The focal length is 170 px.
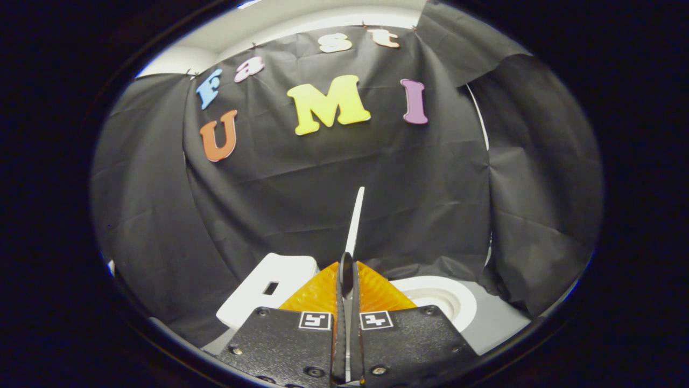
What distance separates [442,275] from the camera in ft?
3.348

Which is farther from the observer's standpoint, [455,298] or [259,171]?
[259,171]

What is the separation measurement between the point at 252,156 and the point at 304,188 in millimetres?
388

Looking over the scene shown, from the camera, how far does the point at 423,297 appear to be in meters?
0.508

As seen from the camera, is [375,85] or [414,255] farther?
[414,255]

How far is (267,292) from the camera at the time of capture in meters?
0.377

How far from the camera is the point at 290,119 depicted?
813 mm

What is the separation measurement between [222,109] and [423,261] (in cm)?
183.8

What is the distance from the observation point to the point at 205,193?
899 millimetres

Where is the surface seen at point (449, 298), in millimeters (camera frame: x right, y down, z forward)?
(366, 427, 440)

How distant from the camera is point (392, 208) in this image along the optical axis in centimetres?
100.8

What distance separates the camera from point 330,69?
71.2cm

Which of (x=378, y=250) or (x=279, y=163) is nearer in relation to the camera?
(x=279, y=163)

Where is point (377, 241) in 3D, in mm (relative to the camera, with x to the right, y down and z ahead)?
(180, 338, 1090)

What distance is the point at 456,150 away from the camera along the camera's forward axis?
82.9 cm

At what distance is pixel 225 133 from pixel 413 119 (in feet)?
3.664

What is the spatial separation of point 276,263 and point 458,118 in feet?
3.928

